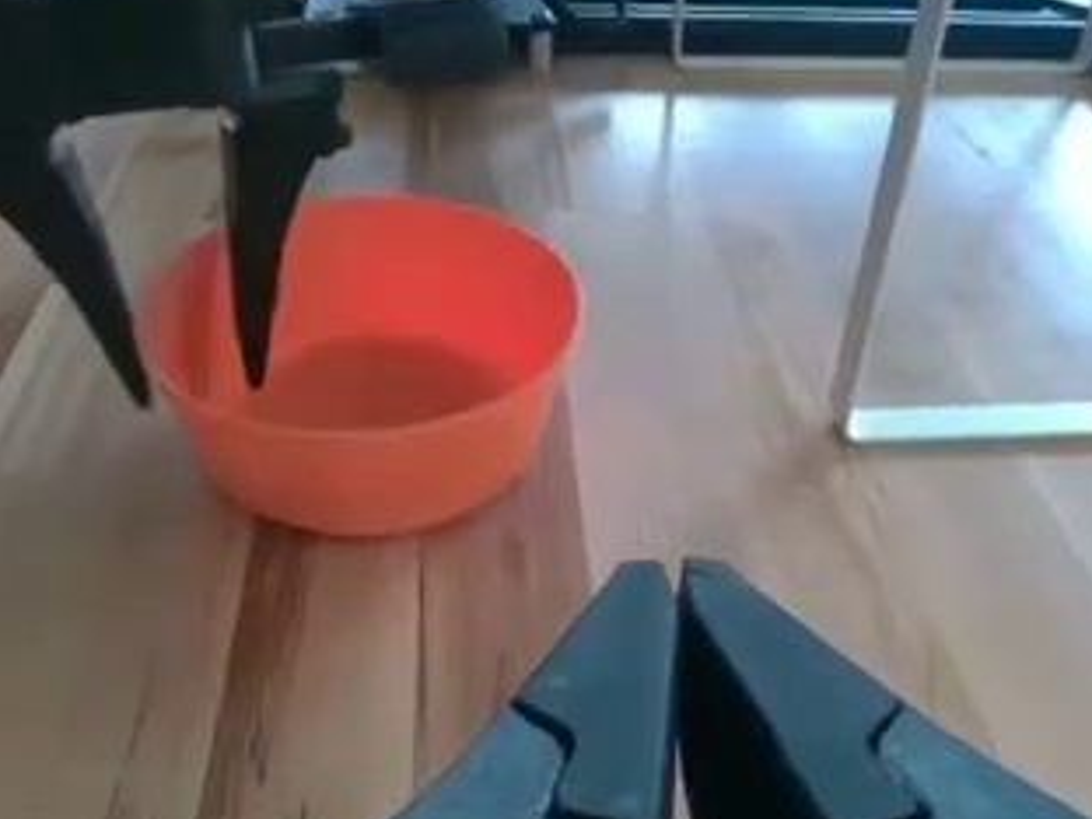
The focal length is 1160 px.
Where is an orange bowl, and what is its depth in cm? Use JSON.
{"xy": [439, 288], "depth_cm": 35.7}
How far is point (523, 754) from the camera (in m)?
0.069
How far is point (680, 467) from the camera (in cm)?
33.5
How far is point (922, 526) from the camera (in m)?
0.318
